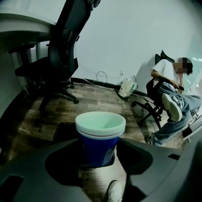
Operator: Identify whichever of the plastic bag seen at (128, 89) and the black office chair seen at (60, 63) lies farther from the camera.
Robot: The plastic bag
Operator: How long do you think the plastic bag seen at (128, 89) is? Give it in inches. No need to be exact.
Robot: Approx. 13 inches
